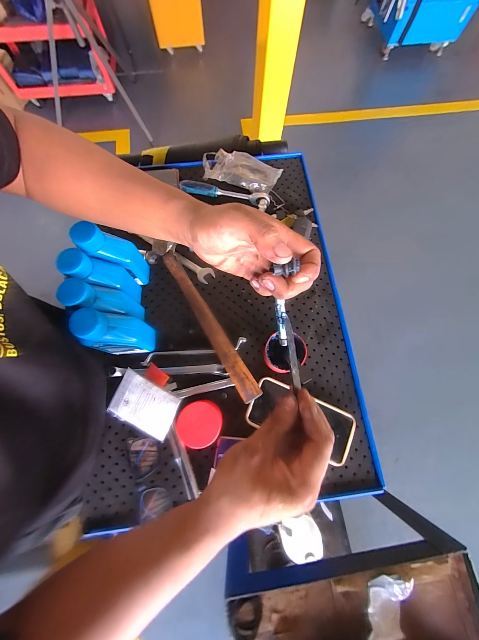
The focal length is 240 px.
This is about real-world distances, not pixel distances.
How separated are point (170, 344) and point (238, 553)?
0.49 m

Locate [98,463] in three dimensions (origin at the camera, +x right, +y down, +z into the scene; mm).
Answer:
(-224, 229, 387)

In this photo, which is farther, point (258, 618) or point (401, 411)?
point (401, 411)

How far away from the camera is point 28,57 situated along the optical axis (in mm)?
1488

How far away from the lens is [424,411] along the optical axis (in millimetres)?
1376

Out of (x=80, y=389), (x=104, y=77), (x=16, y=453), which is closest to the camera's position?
(x=16, y=453)

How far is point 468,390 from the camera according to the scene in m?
1.26

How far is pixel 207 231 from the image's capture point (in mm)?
219

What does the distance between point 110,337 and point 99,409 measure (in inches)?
4.96

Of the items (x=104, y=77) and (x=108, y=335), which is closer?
(x=108, y=335)

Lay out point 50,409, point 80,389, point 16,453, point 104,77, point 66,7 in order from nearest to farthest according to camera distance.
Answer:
point 16,453
point 50,409
point 80,389
point 66,7
point 104,77

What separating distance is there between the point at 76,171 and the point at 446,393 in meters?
1.79

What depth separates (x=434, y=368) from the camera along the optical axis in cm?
133.2

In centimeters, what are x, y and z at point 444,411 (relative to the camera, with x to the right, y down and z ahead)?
(113.8, 50.5, 134.9)

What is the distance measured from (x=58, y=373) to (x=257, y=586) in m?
0.53

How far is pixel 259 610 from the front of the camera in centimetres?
46.0

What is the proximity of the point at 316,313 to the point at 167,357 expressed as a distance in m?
0.28

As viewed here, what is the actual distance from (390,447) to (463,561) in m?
1.00

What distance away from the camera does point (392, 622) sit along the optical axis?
45.0 centimetres

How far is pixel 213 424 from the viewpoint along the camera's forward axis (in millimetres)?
368

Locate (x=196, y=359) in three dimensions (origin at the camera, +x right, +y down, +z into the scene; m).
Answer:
(-0.075, 0.069, 0.423)

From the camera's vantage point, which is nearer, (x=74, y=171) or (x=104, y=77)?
(x=74, y=171)

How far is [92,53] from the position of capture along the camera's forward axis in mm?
1652
